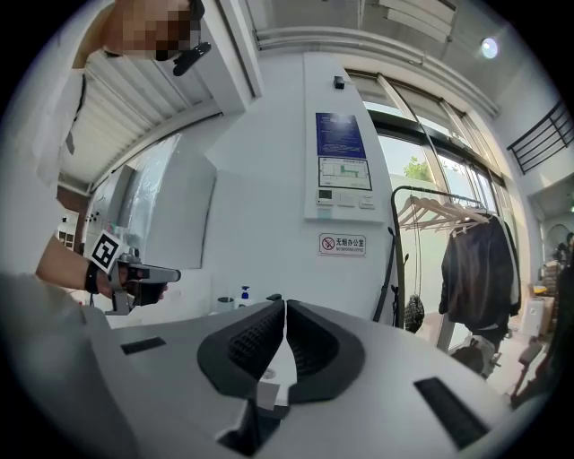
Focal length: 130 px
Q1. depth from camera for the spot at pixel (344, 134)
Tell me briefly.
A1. The spot at pixel (344, 134) sits 0.763m from the camera.

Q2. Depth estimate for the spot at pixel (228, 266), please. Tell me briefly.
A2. In this image, the depth of the spot at pixel (228, 266) is roughly 0.718m.

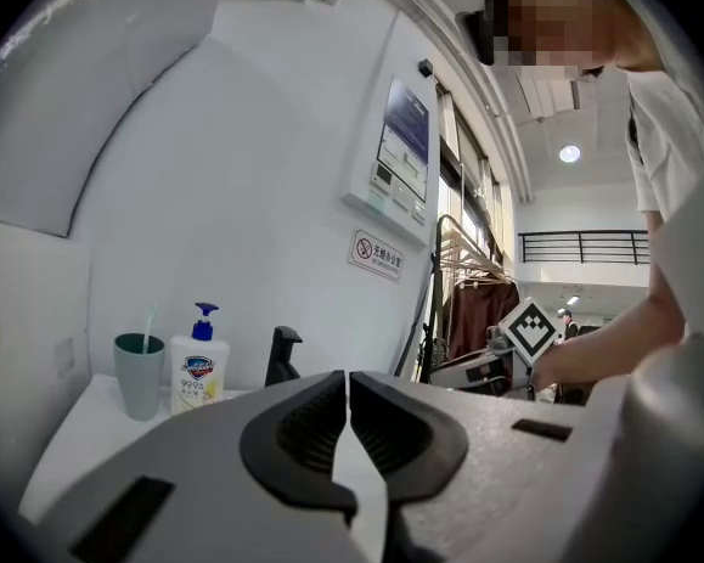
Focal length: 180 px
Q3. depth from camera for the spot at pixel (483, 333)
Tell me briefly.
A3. The spot at pixel (483, 333) sits 1.038m from the camera.

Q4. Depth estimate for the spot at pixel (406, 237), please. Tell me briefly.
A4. In this image, the depth of the spot at pixel (406, 237) is roughly 0.694m.

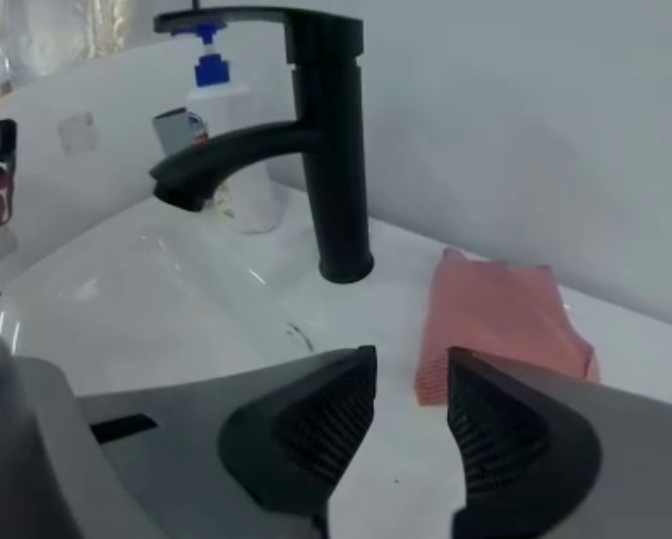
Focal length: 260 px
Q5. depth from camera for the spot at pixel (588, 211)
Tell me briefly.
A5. The spot at pixel (588, 211) sits 0.122m from the camera.

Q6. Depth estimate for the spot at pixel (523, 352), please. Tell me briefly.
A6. In this image, the depth of the spot at pixel (523, 352) is roughly 0.126m.

